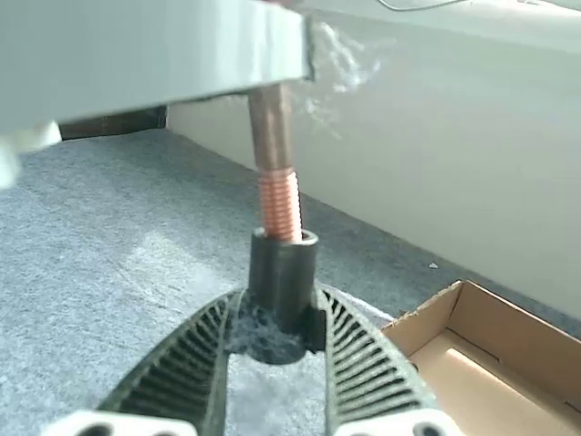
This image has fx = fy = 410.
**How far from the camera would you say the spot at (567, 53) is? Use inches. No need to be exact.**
approx. 14 inches

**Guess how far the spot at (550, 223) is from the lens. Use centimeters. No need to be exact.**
approx. 41 centimeters

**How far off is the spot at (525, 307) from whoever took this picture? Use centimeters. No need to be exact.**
approx. 42 centimeters

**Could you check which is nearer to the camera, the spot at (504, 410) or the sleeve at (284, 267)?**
the sleeve at (284, 267)

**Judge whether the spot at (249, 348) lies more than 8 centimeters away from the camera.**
yes

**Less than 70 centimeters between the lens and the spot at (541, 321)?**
yes

